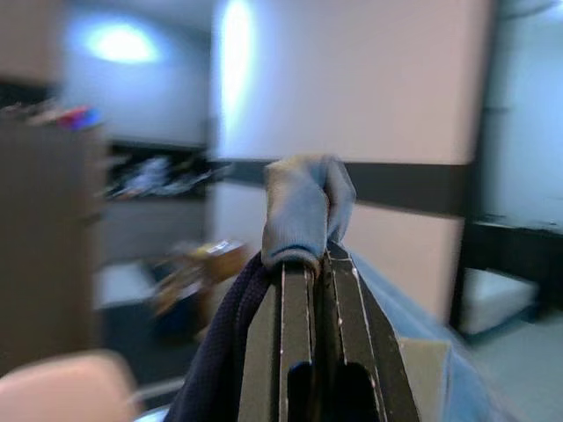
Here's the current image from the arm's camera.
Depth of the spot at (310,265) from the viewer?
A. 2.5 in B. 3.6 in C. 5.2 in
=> B
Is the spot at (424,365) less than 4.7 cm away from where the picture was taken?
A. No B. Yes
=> A
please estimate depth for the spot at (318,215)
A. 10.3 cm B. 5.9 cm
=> A
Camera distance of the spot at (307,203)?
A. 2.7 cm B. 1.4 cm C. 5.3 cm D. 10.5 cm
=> D
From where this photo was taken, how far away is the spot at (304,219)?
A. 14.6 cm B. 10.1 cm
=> B
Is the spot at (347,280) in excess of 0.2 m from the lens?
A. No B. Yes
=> A
